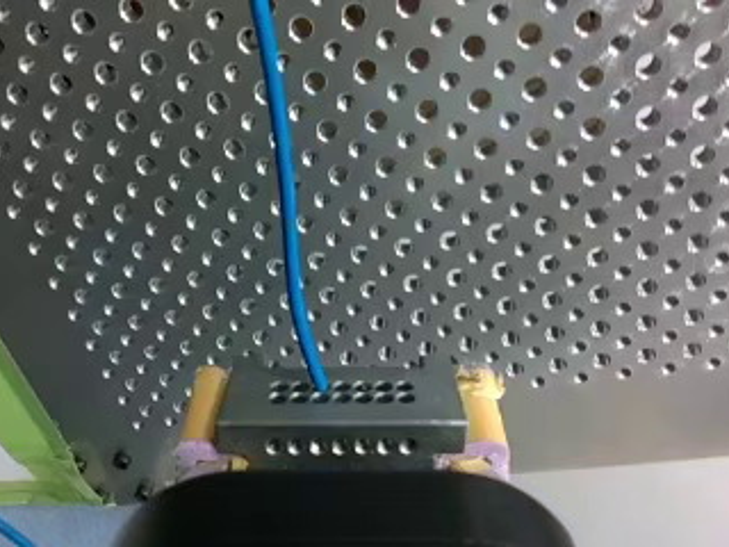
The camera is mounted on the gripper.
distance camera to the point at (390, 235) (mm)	301
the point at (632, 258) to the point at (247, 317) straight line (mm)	176
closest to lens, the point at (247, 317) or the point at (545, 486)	point at (247, 317)
